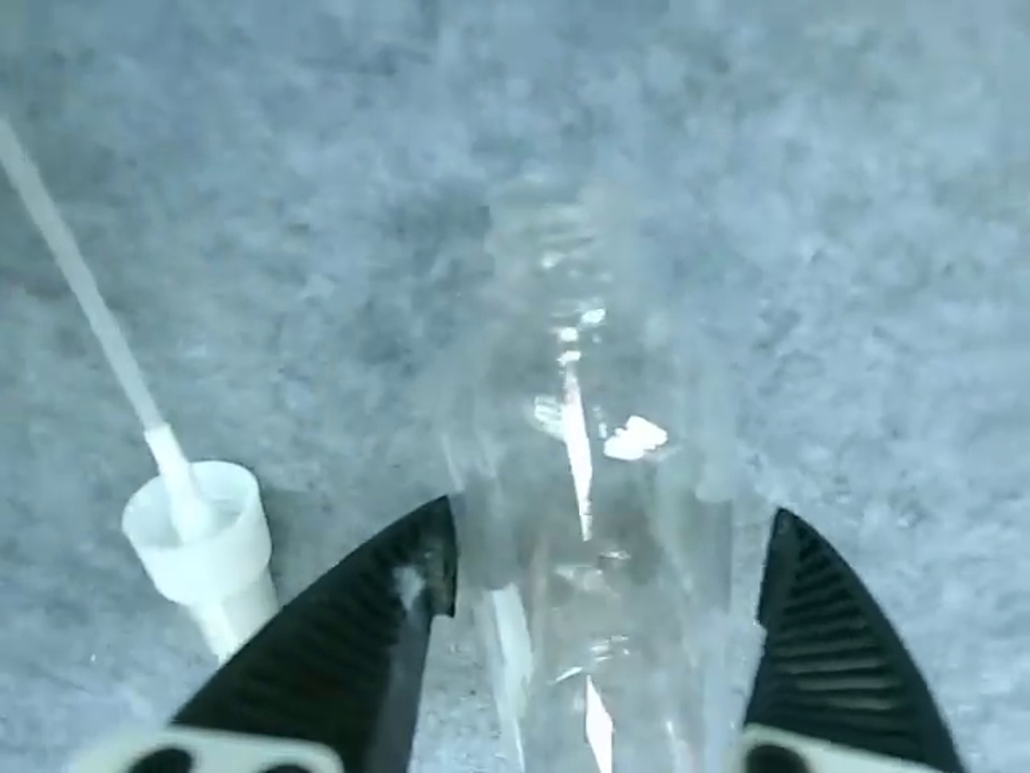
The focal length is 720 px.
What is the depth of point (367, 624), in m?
0.095
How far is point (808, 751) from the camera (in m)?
0.074
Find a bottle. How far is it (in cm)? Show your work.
Pixel: (588, 427)
Opposite edges: (453, 474), (731, 474)
Span in the image = 731 - 453 = 278 px
Real span ~ 5.0 cm
Distance from the camera = focal length * real span / span in the image = 720 * 5.0 / 278 = 12.9 cm
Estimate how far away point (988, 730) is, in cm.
15.3
